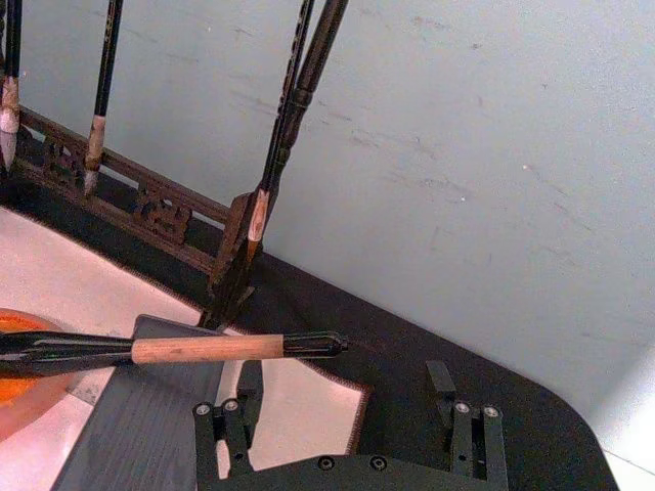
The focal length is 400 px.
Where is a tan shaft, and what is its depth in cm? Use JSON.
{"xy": [169, 350], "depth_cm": 21.8}
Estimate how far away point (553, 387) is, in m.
0.46
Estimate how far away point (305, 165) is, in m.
0.45
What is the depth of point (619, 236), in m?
0.39
